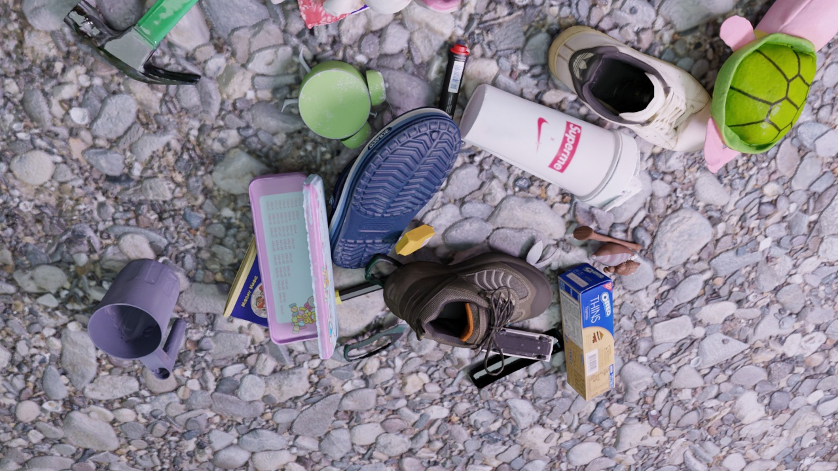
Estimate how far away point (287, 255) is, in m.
0.650
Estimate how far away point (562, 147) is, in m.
0.658
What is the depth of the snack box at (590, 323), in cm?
87.0
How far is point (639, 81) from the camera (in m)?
0.637
